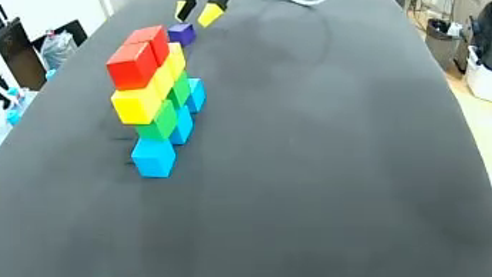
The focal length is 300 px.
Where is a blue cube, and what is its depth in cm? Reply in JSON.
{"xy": [151, 156], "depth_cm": 27.1}
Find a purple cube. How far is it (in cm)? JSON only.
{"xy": [180, 34], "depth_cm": 43.0}
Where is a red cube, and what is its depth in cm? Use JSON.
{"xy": [133, 63], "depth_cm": 21.6}
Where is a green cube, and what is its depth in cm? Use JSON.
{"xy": [161, 127], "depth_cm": 26.9}
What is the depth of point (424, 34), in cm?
178.0
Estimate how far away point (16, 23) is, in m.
1.273
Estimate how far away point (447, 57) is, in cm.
147.2
